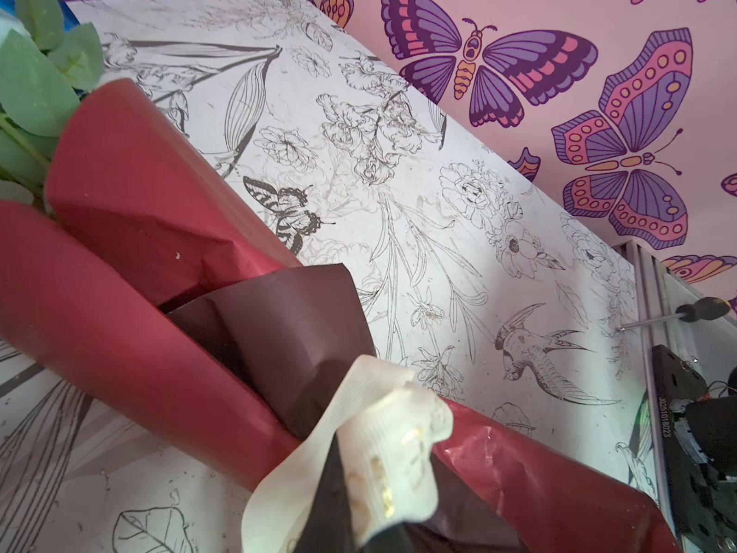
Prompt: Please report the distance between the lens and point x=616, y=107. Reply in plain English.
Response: Seen from the camera, point x=616, y=107 lies at a depth of 45.6cm.

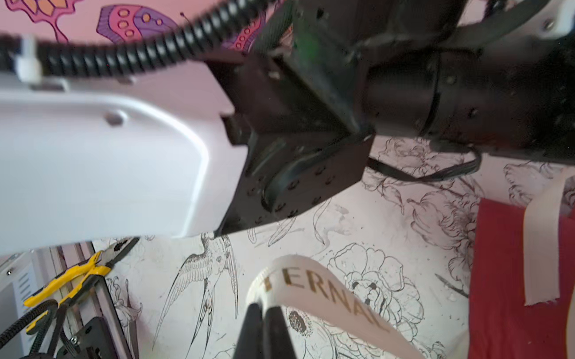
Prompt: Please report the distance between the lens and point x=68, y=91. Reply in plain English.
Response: Seen from the camera, point x=68, y=91 lies at a depth of 7.6cm.

